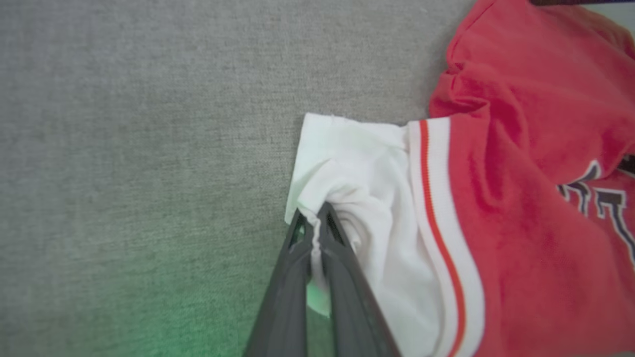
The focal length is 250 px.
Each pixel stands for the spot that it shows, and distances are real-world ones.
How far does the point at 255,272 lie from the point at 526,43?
0.723 feet

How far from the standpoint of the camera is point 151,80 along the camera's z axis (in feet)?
0.370

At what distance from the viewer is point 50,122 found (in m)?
0.102

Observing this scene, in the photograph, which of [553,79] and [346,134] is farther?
[553,79]

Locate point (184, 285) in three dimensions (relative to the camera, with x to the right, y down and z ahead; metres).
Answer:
(-0.053, 0.042, 0.097)

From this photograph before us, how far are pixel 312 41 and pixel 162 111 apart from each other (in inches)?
3.32

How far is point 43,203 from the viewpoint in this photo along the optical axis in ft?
0.309

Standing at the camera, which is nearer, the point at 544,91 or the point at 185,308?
the point at 185,308

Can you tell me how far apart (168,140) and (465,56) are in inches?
6.70

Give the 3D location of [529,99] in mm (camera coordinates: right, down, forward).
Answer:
(125, -46, 139)

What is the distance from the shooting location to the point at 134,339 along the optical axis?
91 millimetres

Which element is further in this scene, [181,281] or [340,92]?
[340,92]

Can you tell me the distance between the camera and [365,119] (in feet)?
0.404

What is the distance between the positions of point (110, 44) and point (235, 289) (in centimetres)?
13.3

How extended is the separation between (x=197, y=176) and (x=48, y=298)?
72 mm

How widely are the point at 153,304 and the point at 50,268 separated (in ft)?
0.141

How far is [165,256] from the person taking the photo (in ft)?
0.319

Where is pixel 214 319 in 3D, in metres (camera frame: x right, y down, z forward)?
(-0.041, 0.056, 0.097)

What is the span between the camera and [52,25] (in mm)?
113

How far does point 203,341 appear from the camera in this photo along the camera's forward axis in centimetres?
9.5

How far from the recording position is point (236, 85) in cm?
11.8
